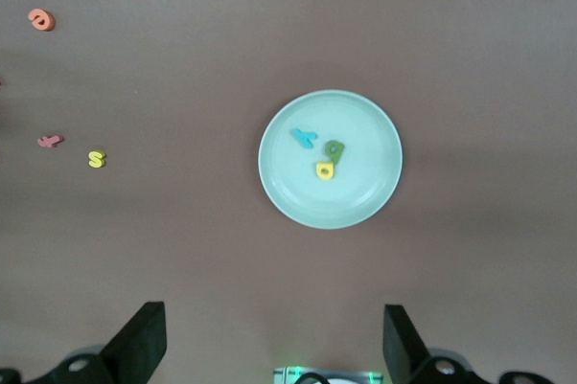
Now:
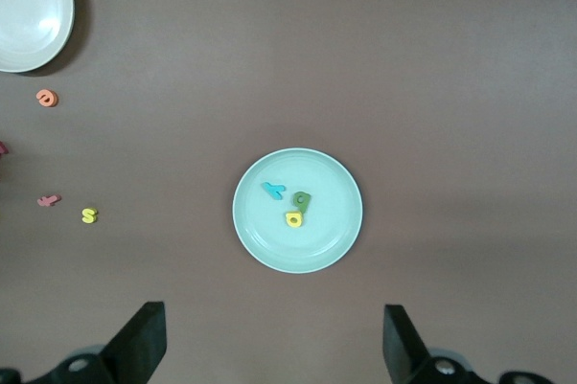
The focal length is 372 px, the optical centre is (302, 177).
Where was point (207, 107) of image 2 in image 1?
[231, 38]
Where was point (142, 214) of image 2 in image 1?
[155, 159]
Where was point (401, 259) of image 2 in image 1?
[437, 217]
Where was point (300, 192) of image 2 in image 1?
[333, 141]
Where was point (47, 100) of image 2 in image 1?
[42, 22]
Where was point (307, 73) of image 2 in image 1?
[350, 0]
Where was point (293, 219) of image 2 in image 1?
[324, 171]
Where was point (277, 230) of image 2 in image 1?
[305, 181]
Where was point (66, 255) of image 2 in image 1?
[73, 201]
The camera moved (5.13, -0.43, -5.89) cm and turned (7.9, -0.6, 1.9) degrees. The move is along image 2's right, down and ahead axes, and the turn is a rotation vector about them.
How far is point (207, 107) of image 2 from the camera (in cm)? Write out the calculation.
In image 1: (231, 38)
Lens distortion: small
Without the rotation = (231, 38) rotated by (-7.9, 0.6, -1.9) degrees = (234, 96)
Shift in x = 234 - 207 = 27 px
Pixels from centre = 234 - 302 = -68 px
Depth = (focal length × move right - pixels from centre × move ahead) / shift = (372 × 5.13 - (-68) × (-5.89)) / 27 = (1908.36 - 400.52) / 27 = 1507.84 / 27 = 55.8 cm
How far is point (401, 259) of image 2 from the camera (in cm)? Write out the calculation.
In image 1: (437, 217)
Lens distortion: small
Without the rotation = (437, 217) rotated by (-7.9, 0.6, -1.9) degrees = (447, 266)
Shift in x = 447 - 401 = 46 px
Pixels from centre = 447 - 302 = 145 px
Depth = (focal length × move right - pixels from centre × move ahead) / shift = (372 × 5.13 - 145 × (-5.89)) / 46 = (1908.36 - (-854.05)) / 46 = 2762.41 / 46 = 60.1 cm
